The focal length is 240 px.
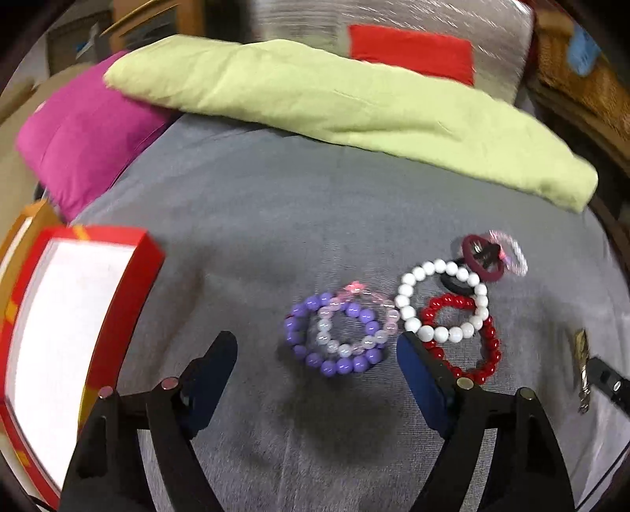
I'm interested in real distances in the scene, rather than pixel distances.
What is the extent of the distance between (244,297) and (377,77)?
302 mm

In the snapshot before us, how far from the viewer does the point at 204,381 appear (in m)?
0.08

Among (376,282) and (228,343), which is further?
(376,282)

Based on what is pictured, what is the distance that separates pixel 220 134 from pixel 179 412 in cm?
35.0

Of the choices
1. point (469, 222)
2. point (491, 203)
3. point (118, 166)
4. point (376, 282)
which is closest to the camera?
point (376, 282)

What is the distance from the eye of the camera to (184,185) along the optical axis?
0.23 meters

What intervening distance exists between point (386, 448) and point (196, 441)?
0.10m

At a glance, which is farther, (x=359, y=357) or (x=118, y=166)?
(x=118, y=166)

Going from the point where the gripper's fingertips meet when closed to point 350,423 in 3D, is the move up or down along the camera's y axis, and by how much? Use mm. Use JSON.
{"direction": "down", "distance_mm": 47}

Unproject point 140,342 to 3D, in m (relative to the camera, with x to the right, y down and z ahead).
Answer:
(-0.118, 0.049, 0.127)

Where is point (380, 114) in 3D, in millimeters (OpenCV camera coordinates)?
(79, -187, 238)

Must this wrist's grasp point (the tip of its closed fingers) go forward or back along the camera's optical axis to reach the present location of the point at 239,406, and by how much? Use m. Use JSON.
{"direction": "back", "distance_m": 0.018}

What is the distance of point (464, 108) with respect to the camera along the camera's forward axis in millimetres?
243

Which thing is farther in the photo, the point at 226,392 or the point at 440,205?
the point at 440,205

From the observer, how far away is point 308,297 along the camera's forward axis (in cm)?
15.4

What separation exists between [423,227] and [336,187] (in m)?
0.09

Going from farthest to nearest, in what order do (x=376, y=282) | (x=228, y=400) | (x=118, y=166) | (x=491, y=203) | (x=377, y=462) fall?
1. (x=118, y=166)
2. (x=491, y=203)
3. (x=376, y=282)
4. (x=228, y=400)
5. (x=377, y=462)

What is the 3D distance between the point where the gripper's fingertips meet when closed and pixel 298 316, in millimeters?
18

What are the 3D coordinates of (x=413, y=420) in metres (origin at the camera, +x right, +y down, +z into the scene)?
(0.055, 0.083, 0.107)

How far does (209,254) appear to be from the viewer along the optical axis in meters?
0.17

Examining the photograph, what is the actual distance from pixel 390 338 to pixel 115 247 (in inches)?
9.32

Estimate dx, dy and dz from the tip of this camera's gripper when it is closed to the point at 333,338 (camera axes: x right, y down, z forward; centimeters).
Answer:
(1.2, 0.6, 0.9)

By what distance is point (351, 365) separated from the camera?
0.410 ft

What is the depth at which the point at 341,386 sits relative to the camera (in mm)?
121

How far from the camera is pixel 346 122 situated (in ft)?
0.82

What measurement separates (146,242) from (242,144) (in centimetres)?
19.6

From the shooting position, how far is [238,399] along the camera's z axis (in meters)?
0.12
